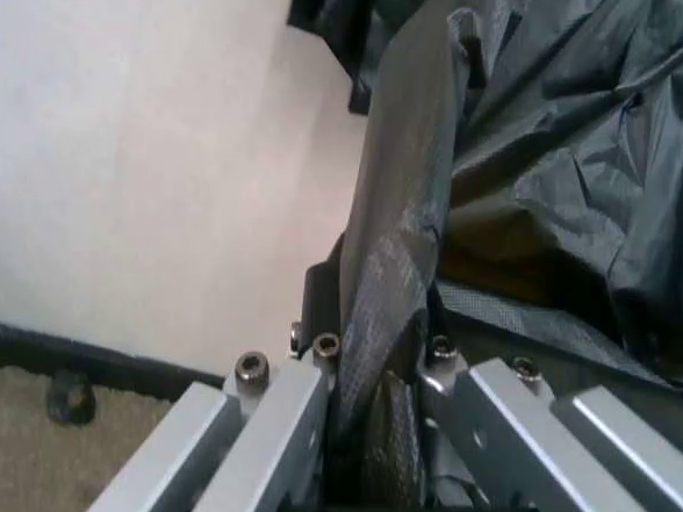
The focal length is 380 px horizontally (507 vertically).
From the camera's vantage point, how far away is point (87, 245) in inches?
14.22

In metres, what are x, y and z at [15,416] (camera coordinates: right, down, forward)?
(-0.354, 0.130, 0.391)

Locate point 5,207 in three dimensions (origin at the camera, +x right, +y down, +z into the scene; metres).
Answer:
(-0.306, -0.033, 0.328)

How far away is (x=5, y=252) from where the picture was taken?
350 mm

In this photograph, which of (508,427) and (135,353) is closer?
(508,427)

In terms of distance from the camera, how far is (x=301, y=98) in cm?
32.4

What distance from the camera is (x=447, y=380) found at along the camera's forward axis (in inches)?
3.65

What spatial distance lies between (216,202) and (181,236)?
4.8 centimetres

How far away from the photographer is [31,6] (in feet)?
0.836

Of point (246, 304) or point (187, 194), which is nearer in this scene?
point (187, 194)

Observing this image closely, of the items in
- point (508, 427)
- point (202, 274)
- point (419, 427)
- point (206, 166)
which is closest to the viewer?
point (508, 427)

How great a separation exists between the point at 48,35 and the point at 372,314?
12.19 inches

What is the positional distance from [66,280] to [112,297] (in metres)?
0.044

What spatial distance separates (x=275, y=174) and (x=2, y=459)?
35.3cm

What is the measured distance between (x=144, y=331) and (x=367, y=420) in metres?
0.414

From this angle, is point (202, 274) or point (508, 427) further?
point (202, 274)

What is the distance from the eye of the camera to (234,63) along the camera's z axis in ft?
0.976

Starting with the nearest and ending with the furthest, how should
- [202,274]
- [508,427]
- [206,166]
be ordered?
1. [508,427]
2. [206,166]
3. [202,274]

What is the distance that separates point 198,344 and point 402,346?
412mm

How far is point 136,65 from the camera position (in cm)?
28.6

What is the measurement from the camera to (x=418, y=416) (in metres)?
0.094

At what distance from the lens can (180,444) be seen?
0.221 ft

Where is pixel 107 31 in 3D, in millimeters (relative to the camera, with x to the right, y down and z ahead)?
(-174, -125, 271)
